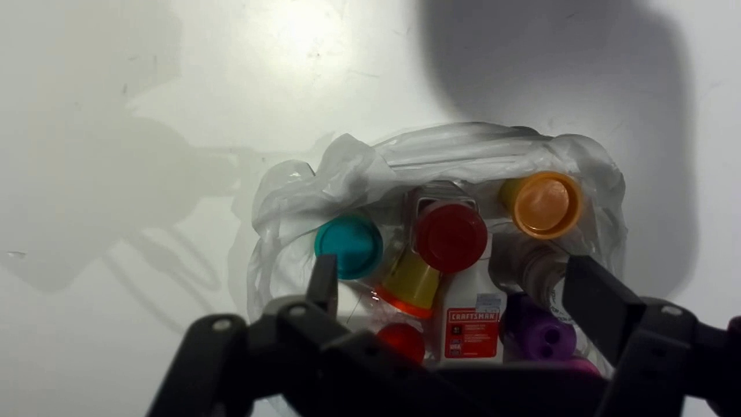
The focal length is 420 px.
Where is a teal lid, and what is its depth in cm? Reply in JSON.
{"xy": [348, 247], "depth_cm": 31.3}
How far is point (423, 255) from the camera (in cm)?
28.4
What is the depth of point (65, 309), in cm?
38.7
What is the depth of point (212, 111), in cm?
34.5
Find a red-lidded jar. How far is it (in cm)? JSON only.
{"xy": [451, 237], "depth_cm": 28.1}
